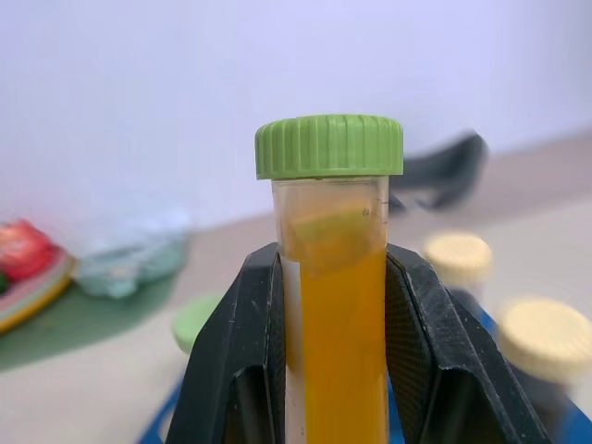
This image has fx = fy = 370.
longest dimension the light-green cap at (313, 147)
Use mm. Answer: It's 32 millimetres long.
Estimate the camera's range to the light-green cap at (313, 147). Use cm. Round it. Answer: That's 7 centimetres.
